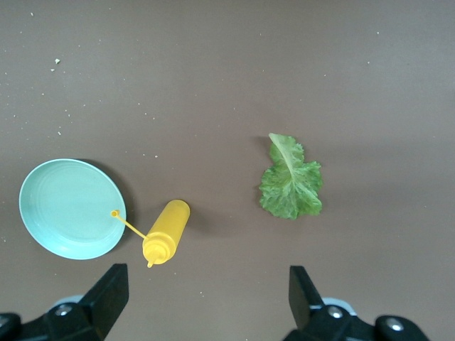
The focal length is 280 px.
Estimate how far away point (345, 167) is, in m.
0.496
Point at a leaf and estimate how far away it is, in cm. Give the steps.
Position in the image: (291, 184)
Endpoints: (287, 218), (299, 144)
Size in the image = √((299 - 287)² + (218 - 144)²) = 75 px
Real size ≈ 13.9 cm
Depth = focal length × real size / size in the image = 280 × 13.9 / 75 = 51.9 cm
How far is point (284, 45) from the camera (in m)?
0.449
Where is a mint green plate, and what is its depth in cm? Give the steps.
Position in the image: (68, 198)
Endpoints: (20, 209), (125, 209)
Size in the image = 125 - 20 = 105 px
Real size ≈ 19.7 cm
Depth = focal length × real size / size in the image = 280 × 19.7 / 105 = 52.5 cm
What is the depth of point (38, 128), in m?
0.493
